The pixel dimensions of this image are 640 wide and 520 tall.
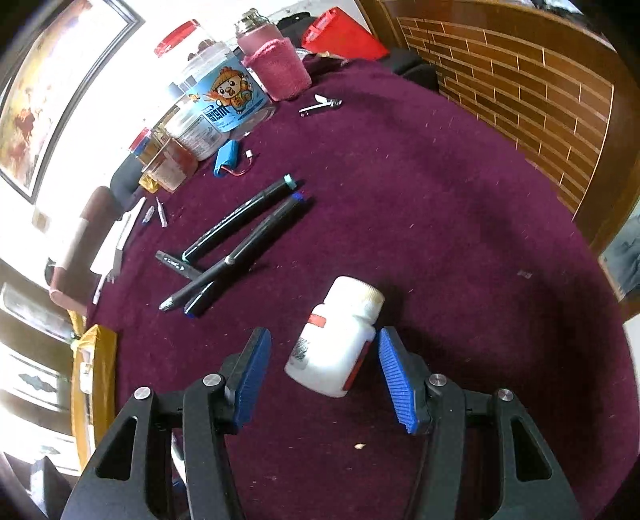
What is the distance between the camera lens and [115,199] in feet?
4.12

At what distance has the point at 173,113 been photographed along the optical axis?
34.6 cm

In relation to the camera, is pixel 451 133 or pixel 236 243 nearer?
pixel 451 133

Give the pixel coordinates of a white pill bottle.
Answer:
(337, 340)

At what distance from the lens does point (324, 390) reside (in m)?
0.10

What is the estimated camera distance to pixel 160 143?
1.048 ft

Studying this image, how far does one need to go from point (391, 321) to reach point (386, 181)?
0.11 m

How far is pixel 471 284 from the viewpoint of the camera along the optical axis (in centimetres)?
11.6

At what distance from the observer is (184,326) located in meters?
0.21

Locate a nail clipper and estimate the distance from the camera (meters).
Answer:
(320, 107), 0.265 meters

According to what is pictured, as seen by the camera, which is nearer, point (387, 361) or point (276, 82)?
point (387, 361)

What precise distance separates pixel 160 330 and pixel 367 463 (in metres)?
0.25

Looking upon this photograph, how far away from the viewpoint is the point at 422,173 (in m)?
0.16

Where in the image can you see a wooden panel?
[519,92]

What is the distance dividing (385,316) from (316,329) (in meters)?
0.04

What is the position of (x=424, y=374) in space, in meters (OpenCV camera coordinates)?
(0.037, 0.038, 0.078)

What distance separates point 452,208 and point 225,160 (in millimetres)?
285

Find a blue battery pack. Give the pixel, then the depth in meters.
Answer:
(224, 160), 0.295 meters

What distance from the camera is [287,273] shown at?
17.9 cm

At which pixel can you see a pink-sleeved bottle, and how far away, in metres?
[275, 64], 0.273 metres

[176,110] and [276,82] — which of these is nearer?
[276,82]

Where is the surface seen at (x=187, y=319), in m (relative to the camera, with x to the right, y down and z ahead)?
(-0.130, 0.048, 0.212)

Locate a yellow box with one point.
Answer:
(93, 384)
